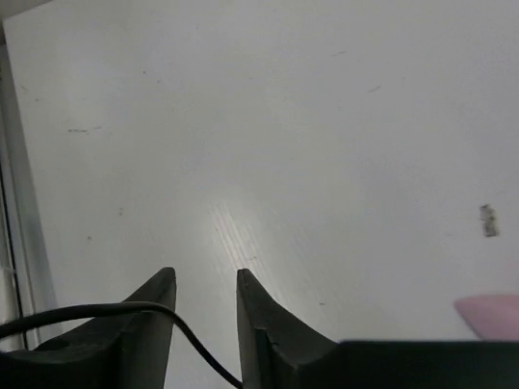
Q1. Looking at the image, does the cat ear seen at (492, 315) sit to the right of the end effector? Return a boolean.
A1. true

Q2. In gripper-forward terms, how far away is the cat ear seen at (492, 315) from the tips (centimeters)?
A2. around 5.0 centimeters

